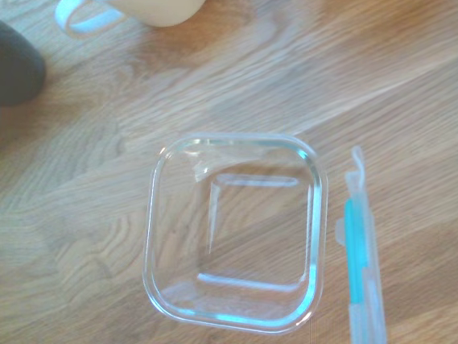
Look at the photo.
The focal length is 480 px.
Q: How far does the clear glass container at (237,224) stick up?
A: The clear glass container at (237,224) stands 4.2 cm high.
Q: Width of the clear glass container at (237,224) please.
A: The true width of the clear glass container at (237,224) is 15.1 cm.
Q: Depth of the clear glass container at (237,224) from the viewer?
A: In camera coordinates, the clear glass container at (237,224) has a depth of 38.8 cm.
